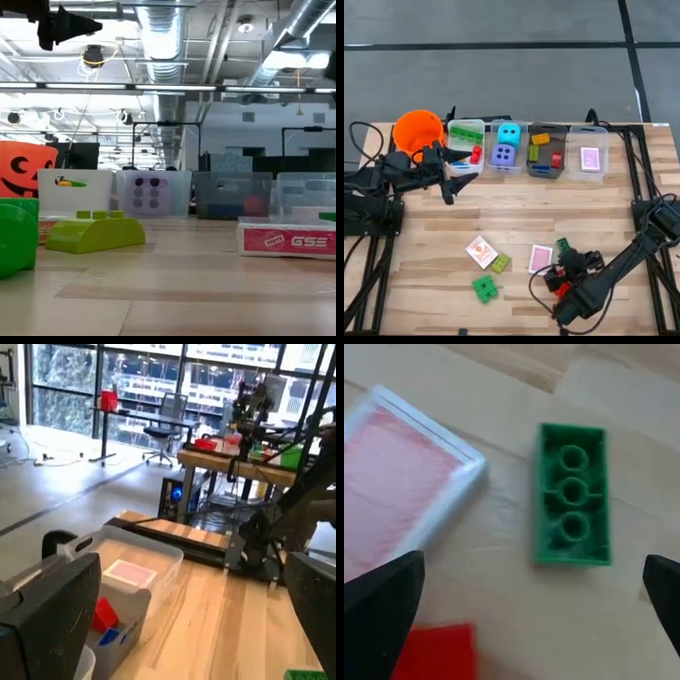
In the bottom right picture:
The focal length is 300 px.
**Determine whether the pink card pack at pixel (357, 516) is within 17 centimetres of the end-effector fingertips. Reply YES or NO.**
YES

